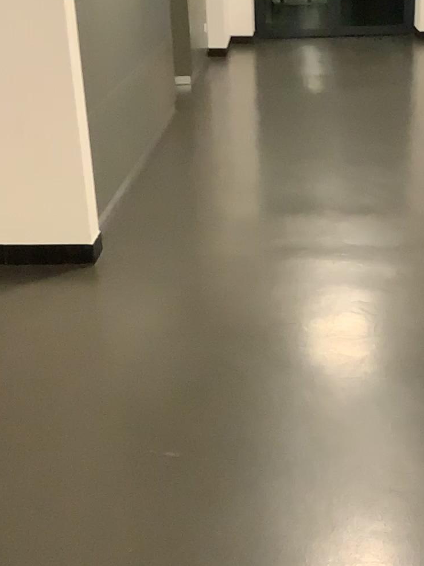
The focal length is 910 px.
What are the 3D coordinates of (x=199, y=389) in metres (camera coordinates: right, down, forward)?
(-0.04, 0.35, 3.03)

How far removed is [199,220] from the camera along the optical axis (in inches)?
180

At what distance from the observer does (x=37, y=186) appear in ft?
13.3

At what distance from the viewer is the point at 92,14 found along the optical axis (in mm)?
4437

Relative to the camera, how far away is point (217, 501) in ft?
8.05

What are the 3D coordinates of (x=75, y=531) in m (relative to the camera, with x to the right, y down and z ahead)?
(-0.35, 0.63, 2.37)

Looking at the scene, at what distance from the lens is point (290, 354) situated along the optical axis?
321 cm

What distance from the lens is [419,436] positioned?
8.79 feet

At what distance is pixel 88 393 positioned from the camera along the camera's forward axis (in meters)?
3.04

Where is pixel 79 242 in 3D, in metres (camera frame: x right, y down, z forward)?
(-0.59, -0.18, 4.16)

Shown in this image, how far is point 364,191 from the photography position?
490 cm

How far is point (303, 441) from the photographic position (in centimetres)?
270
